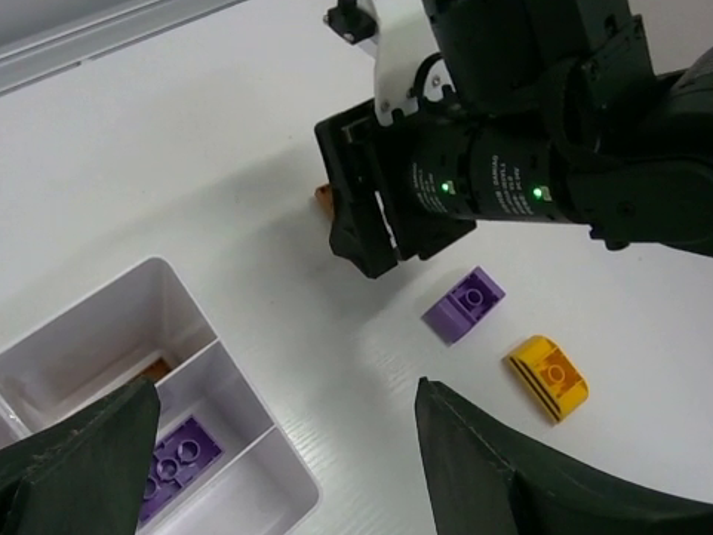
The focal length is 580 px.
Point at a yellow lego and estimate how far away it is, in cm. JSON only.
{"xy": [540, 365], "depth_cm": 43.7}
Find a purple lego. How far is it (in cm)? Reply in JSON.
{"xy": [464, 306], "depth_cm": 44.1}
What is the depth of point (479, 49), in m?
0.236
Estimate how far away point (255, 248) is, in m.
0.438
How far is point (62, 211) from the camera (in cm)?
41.5
